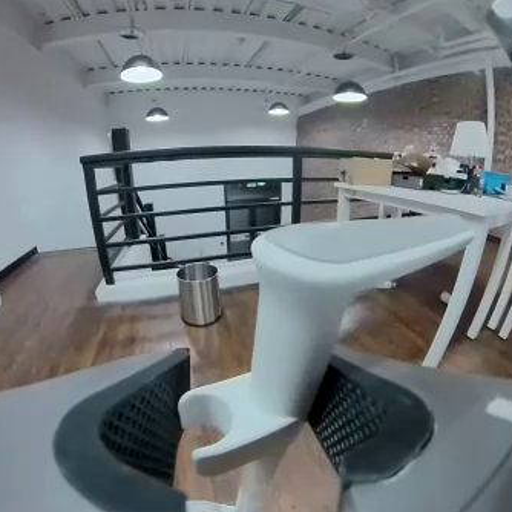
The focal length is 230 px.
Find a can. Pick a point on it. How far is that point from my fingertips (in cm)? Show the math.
Where the fingertips would meet: at (257, 345), depth ≈ 11.0 cm
Can: at (198, 295), depth ≈ 123.5 cm
Ahead = object depth − fingertip depth = 123.5 − 11.0 = 112.5 cm
Right of the fingertips ≈ -24.1 cm
Down from the fingertips ≈ 25.6 cm
Distance = √(ahead² + right² + down²) = √(112.5² + (-24.1)² + 25.6²) = 117.9 cm
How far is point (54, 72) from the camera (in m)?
2.437
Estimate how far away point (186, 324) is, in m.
1.293
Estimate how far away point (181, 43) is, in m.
3.234
